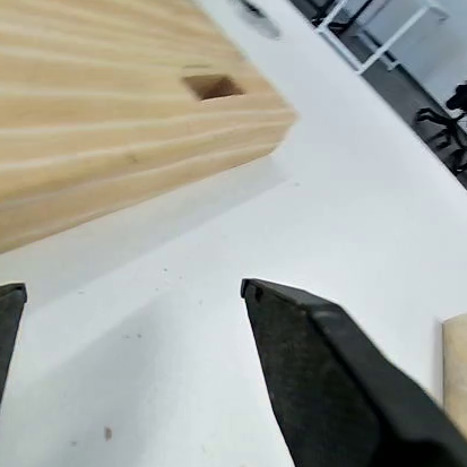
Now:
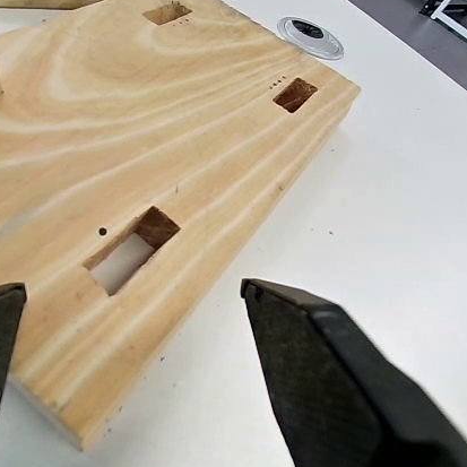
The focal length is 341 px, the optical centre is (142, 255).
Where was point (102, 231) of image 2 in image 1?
moved
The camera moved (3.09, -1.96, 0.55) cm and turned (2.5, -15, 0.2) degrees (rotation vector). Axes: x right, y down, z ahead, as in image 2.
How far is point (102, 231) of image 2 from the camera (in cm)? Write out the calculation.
Match in image 1: it moved, so can't triangulate
Depth by eye ≈ 13.8 cm
